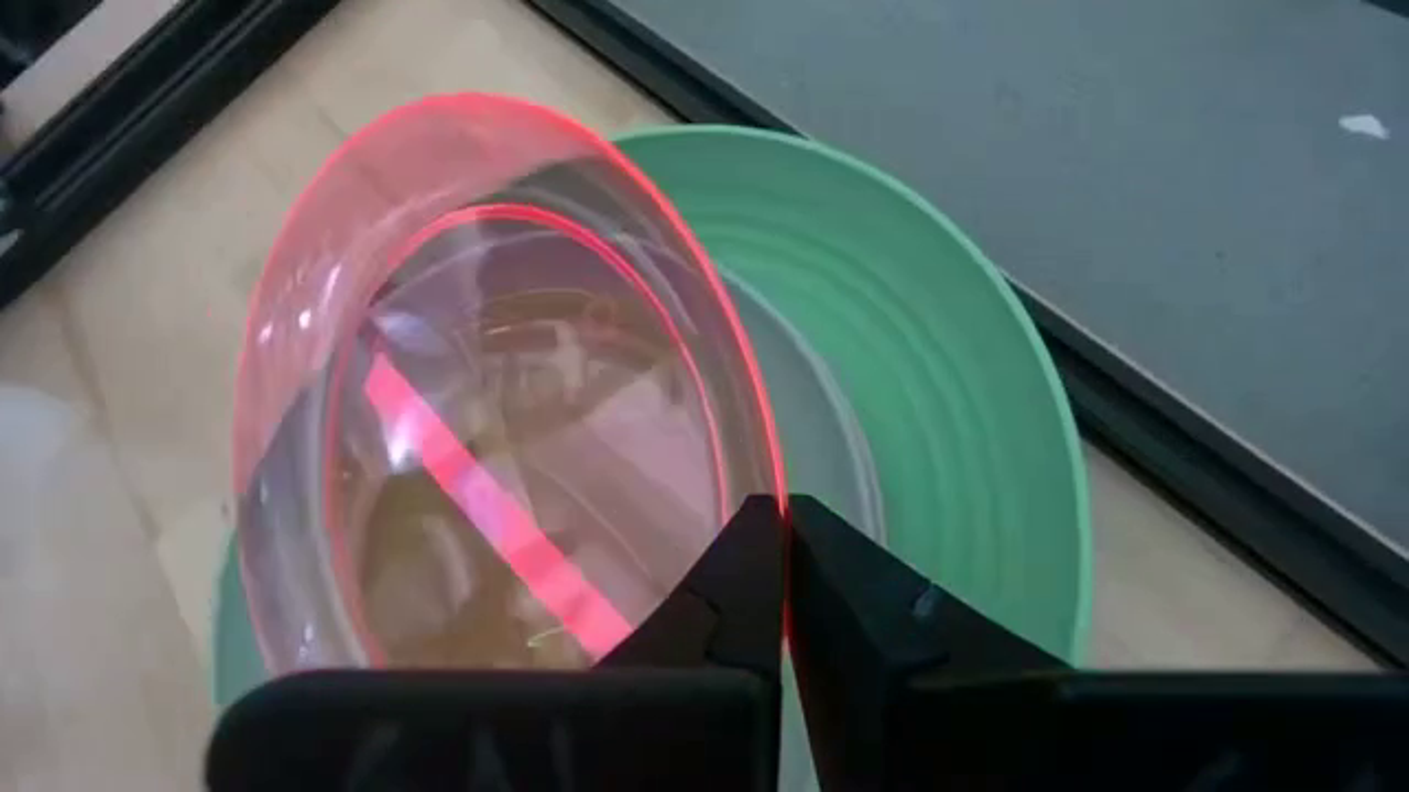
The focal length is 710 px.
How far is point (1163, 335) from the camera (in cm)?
22.6
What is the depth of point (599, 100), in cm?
33.3
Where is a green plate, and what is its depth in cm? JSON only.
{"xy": [839, 245], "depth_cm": 20.4}
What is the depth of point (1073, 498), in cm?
16.1
